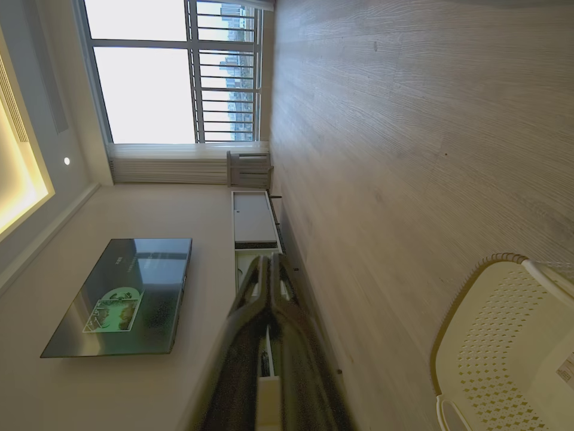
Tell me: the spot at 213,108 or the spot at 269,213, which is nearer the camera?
The spot at 269,213

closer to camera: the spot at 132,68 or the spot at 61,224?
The spot at 61,224

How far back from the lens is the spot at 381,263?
105 cm

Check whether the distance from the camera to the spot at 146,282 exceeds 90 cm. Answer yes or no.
Yes

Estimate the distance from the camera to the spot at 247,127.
428 cm

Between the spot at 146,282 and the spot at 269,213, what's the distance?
113 cm

